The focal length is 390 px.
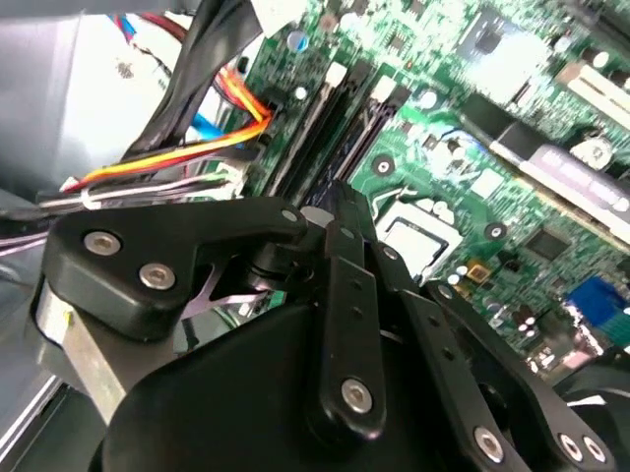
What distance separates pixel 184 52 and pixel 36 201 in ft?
0.310

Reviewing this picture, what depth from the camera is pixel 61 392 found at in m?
0.223

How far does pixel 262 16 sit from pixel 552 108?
0.147 metres

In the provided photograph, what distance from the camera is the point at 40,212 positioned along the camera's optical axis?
0.526 ft

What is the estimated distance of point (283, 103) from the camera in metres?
0.167

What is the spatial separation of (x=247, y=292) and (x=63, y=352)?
1.77 inches

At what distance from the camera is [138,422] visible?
0.170ft

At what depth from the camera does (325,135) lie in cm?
18.9

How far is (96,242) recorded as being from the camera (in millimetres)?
72

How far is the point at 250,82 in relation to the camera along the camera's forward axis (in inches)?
7.27

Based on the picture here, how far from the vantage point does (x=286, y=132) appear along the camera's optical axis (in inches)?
7.64

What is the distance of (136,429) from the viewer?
0.051 meters

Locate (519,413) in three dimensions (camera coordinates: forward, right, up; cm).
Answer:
(8.9, 4.7, -4.2)

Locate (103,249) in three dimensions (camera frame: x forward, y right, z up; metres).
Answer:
(0.072, -0.039, -0.003)

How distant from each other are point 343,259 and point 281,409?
4.7cm

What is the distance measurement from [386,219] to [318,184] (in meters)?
0.042

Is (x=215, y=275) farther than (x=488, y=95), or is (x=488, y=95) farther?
(x=488, y=95)

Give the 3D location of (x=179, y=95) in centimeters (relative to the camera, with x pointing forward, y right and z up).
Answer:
(12.8, -4.4, 4.5)

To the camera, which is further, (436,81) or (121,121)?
(121,121)

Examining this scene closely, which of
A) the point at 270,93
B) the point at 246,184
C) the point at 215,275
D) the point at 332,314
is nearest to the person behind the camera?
the point at 332,314

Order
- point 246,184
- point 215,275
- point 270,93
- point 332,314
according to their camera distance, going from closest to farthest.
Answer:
1. point 332,314
2. point 215,275
3. point 270,93
4. point 246,184

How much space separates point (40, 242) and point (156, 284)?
0.131 meters
